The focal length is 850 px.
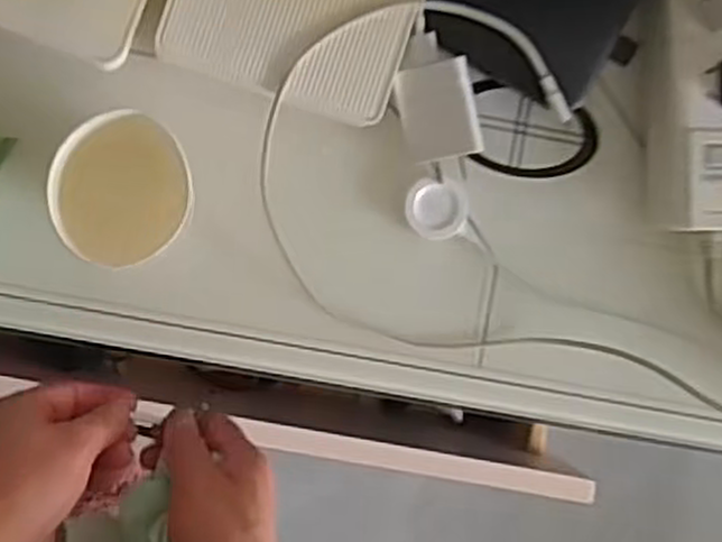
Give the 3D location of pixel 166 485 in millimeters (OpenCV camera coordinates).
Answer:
(-109, 117, 481)

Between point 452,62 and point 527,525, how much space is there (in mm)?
693

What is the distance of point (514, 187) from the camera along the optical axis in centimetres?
57.2

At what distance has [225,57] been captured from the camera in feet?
1.471

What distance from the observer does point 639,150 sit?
54.1cm

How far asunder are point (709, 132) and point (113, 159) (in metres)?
0.329

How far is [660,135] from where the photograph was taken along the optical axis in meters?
0.519

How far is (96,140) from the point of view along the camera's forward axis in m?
0.441

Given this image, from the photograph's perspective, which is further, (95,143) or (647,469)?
(647,469)

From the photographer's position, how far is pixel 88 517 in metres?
0.494

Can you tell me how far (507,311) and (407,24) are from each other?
0.573ft

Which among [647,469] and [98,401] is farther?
[647,469]

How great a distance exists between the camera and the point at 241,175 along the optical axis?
46.1 centimetres

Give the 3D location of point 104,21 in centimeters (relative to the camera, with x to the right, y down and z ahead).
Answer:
(-13.1, -12.8, 41.4)

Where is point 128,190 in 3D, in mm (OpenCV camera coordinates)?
(-127, -43, 451)

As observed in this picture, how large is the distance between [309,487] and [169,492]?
1.622 feet

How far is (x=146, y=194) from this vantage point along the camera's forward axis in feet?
1.481

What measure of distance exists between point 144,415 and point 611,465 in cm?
65.6

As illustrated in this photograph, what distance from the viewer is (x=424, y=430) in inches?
29.01

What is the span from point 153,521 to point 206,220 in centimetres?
16.4
